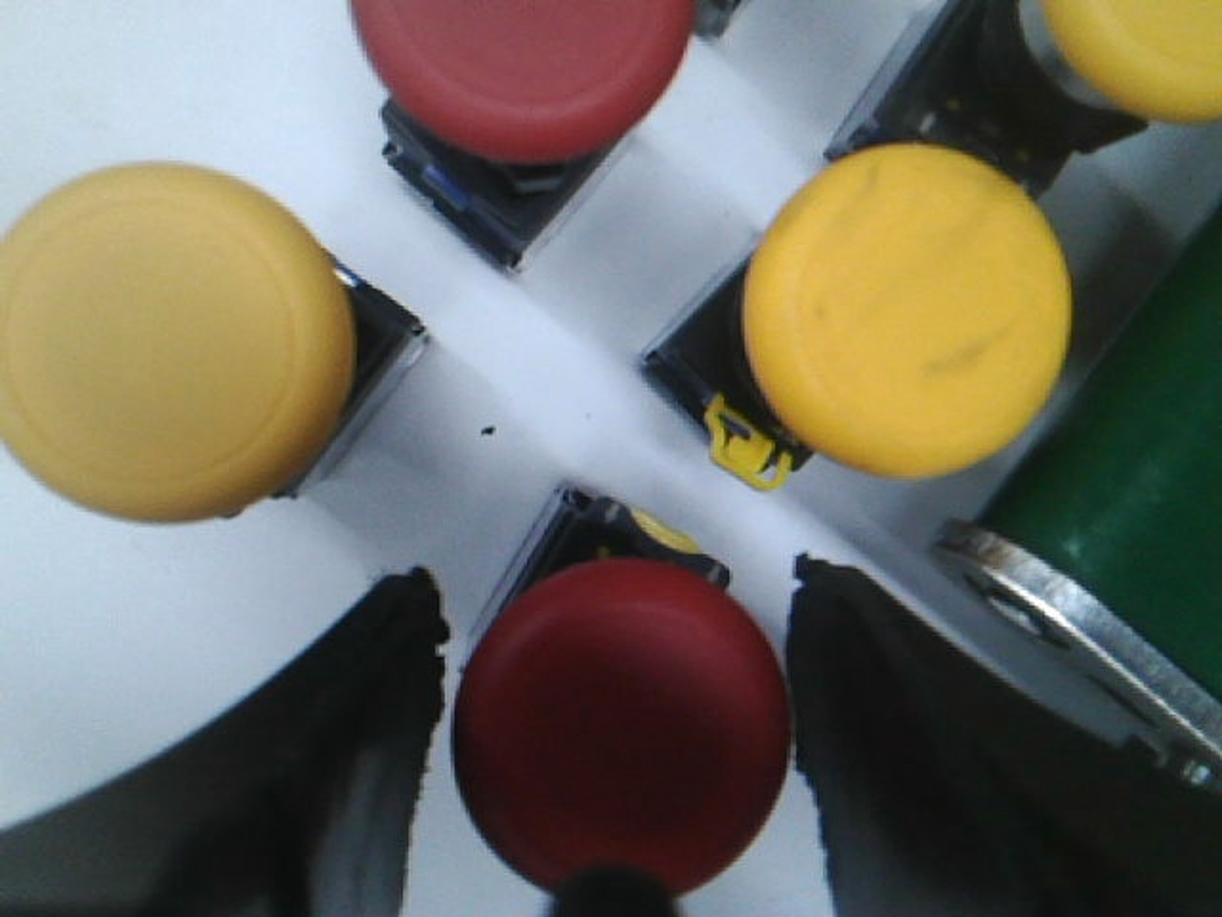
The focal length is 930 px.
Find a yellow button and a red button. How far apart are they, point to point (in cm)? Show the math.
Yellow button: pixel (180, 339), depth ≈ 9.7 cm
Red button: pixel (520, 81), depth ≈ 10.2 cm
Offset in the image plane ≈ 4.5 cm
Depth offset = 10.2 - 9.7 = 0.5 cm
Distance = √(offset in the image plane² + depth offset²) = √(4.5² + 0.5²) = 4.5 cm
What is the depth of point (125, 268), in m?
0.097
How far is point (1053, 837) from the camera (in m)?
0.065
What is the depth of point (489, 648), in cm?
10.7
